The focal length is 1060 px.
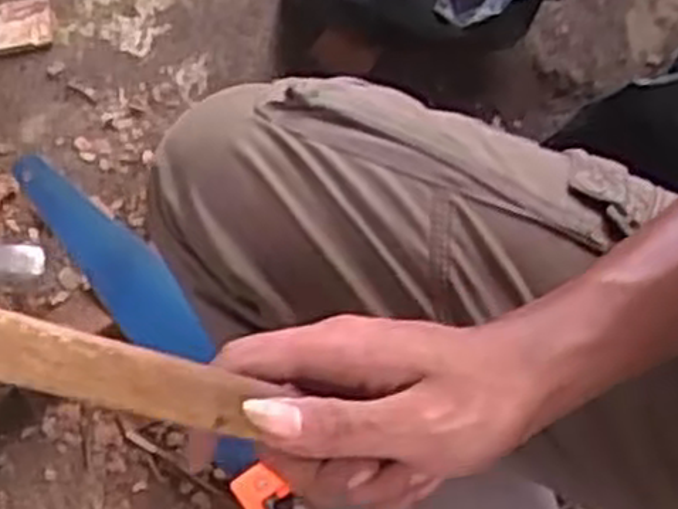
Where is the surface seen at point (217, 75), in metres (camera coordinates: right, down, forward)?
(-0.114, -0.169, 0.994)

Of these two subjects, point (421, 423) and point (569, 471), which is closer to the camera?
point (421, 423)

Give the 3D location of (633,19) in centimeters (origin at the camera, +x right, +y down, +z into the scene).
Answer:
(28.0, -22.4, 102.0)

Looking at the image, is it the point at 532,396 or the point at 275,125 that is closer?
the point at 532,396

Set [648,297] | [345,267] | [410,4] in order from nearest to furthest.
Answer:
[648,297] < [345,267] < [410,4]

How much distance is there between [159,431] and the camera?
33.03 inches

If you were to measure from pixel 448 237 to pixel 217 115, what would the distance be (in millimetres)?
136

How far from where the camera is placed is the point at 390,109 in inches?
21.61

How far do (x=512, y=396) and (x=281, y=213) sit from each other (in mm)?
156

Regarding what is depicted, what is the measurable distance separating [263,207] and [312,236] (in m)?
0.028

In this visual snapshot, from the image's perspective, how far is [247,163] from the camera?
51.6cm

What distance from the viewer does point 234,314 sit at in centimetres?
56.6

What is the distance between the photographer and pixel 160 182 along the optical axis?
0.546m

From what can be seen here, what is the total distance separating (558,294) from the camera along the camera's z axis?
0.448 m

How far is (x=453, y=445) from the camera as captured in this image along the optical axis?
15.35 inches

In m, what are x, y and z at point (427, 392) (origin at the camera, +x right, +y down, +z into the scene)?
(0.032, 0.050, 0.391)

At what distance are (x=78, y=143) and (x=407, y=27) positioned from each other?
1.038ft

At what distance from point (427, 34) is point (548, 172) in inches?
17.92

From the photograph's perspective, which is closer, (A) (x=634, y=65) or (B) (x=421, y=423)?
(B) (x=421, y=423)

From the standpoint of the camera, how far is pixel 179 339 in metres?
0.838

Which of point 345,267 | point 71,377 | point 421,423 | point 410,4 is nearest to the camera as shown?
point 71,377

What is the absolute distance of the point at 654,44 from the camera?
3.352 ft

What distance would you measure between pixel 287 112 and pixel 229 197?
0.056 metres
